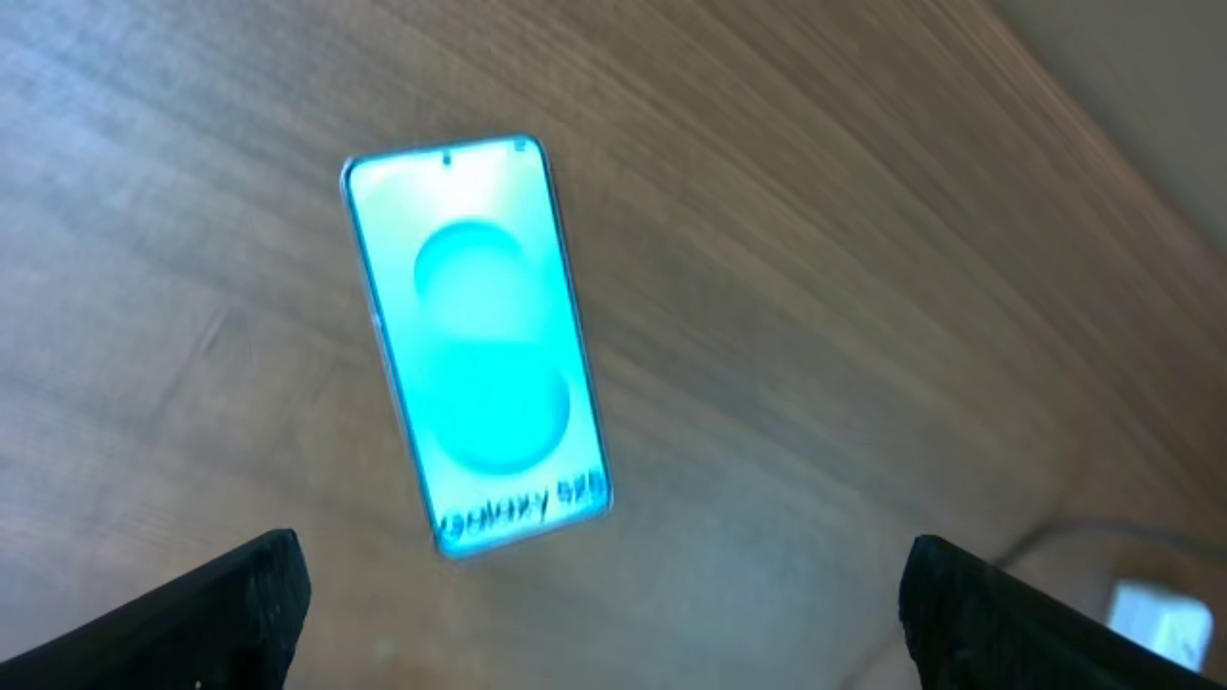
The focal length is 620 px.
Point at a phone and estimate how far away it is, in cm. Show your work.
Pixel: (457, 227)
Edge pixels: (438, 146), (526, 535)
Apparent size = sqrt((526 - 438)^2 + (535 - 146)^2) = 399 px
Actual size: about 14.5 cm
Distance = focal length * actual size / apparent size = 620 * 14.5 / 399 = 22.5 cm
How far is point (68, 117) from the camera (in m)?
0.185
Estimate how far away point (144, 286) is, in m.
0.196
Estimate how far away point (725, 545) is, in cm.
27.6
